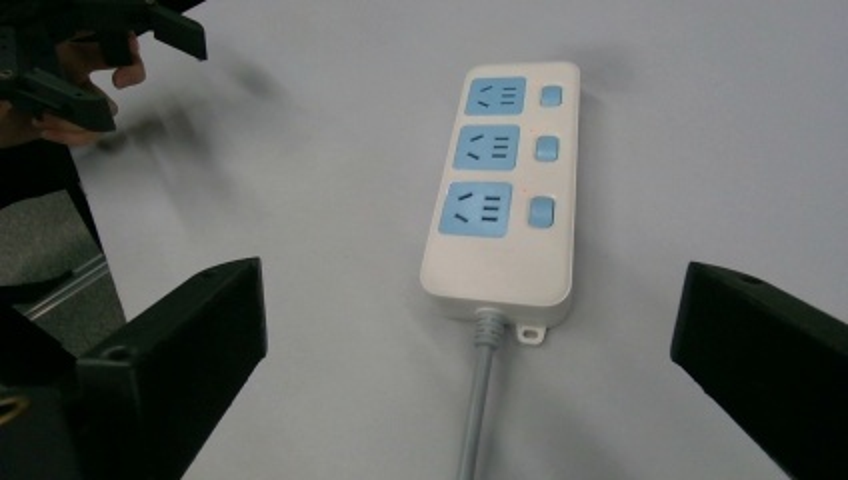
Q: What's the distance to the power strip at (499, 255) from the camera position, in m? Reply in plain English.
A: The estimated depth of the power strip at (499, 255) from the camera is 0.206 m.
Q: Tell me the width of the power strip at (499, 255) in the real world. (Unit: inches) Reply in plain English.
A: The power strip at (499, 255) has a width of 2.7 in.
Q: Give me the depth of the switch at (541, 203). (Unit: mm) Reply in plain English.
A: The camera is separated from the switch at (541, 203) by 216 mm.
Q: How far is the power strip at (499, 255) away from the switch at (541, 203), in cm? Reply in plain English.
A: A straight line from the power strip at (499, 255) to the switch at (541, 203) would be 3.6 cm long.
